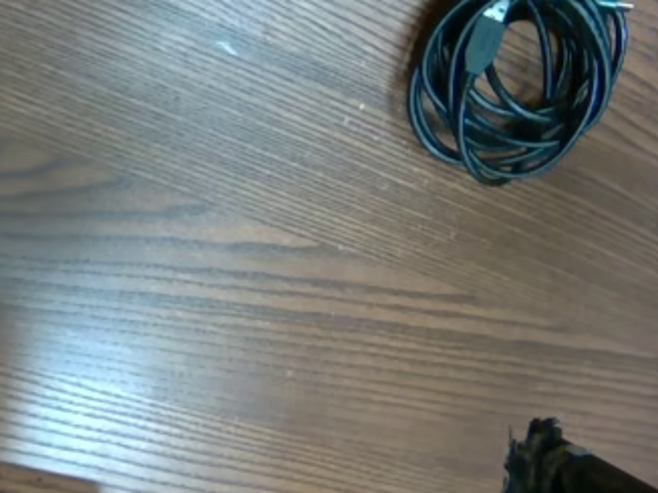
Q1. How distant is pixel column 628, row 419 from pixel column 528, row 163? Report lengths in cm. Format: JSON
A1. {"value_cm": 23.3}

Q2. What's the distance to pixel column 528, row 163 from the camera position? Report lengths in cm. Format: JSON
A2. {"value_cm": 37.2}

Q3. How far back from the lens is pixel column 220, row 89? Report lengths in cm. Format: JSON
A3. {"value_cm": 33.2}

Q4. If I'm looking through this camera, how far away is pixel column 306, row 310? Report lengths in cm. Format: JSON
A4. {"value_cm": 39.0}

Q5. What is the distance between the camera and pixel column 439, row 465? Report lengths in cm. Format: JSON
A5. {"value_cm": 46.2}

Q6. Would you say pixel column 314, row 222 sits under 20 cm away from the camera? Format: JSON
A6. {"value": false}

